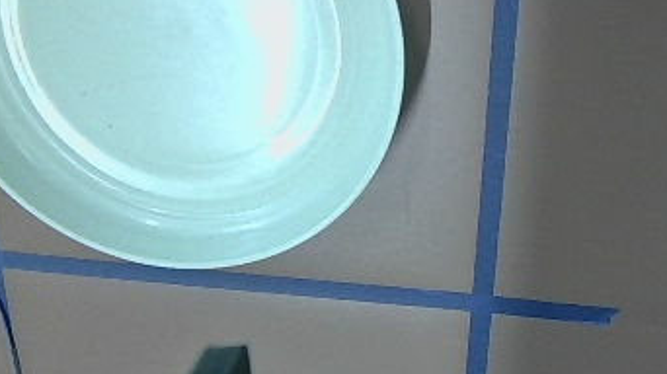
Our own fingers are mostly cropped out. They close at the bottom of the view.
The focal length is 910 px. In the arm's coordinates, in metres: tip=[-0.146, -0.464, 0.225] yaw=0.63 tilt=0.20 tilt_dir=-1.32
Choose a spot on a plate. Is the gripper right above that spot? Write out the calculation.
Plate: at (158, 18)
Where the gripper would land: (538, 25)
Error right in the picture ≈ -0.157 m
Error up in the picture ≈ 0.004 m
Picture right, in the arm's axes = (cos(yaw), sin(yaw)) = (cos(0.63), sin(0.63)) = (0.808, 0.589)
Picture up, in the arm's axes = (-sin(yaw), cos(yaw)) = (-0.589, 0.808)
Move = error right × picture right + error up × picture up = -0.157 × (0.808, 0.589) + 0.004 × (-0.589, 0.808) = (-0.129, -0.089) m
New position = tip + move = (-0.146, -0.464) + (-0.129, -0.089) = (-0.275, -0.553) m
Distance to move = √((-0.129)² + (-0.089)²) = 0.157 m
Lined up (within 0.02 m)? 0.157 ≥ 0.02, so no
